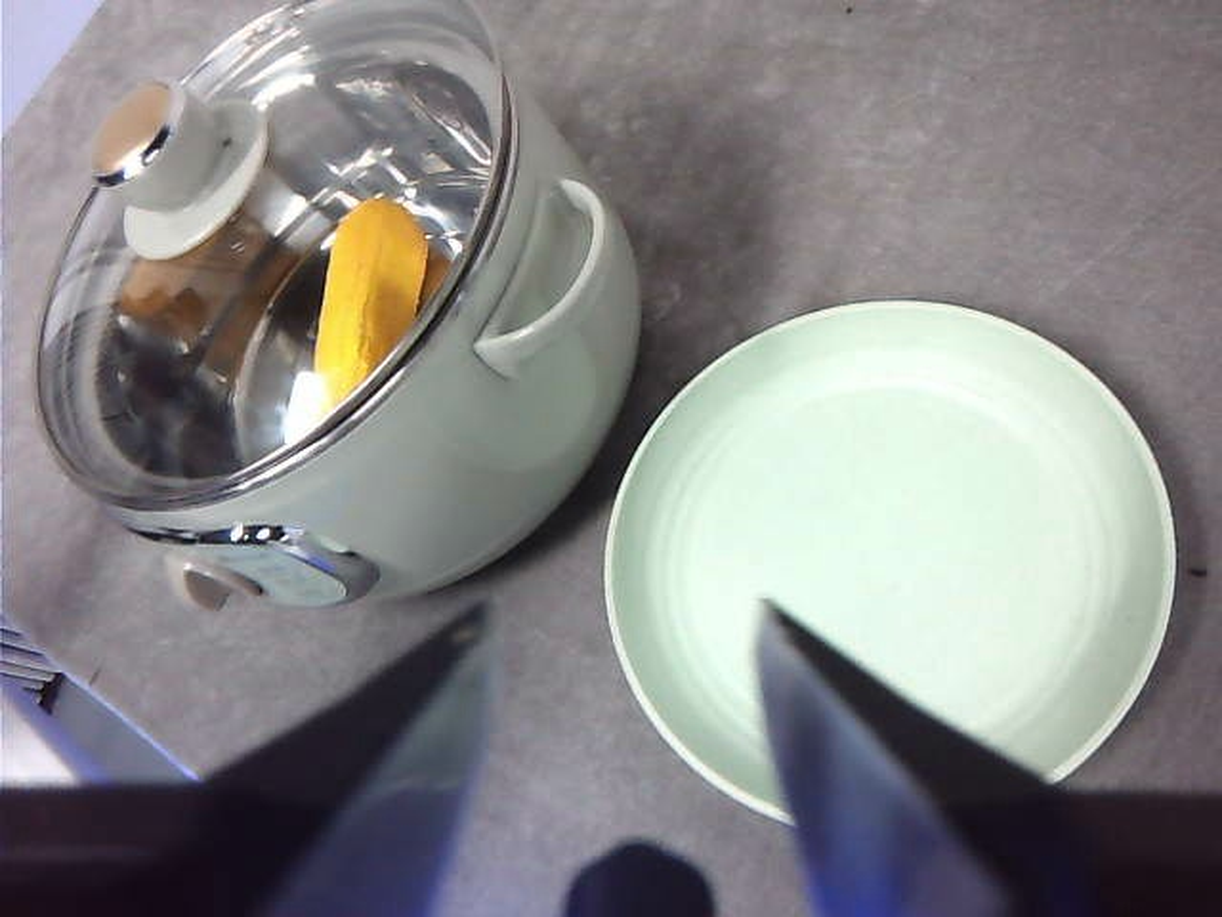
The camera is 333 millimeters above the table.
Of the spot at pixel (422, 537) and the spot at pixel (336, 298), the spot at pixel (336, 298) is higher.
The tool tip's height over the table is 211 millimeters.
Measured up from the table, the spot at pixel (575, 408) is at 57 millimeters.
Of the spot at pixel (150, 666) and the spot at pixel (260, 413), the spot at pixel (150, 666) is lower.
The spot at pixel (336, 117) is 99 millimeters above the table.
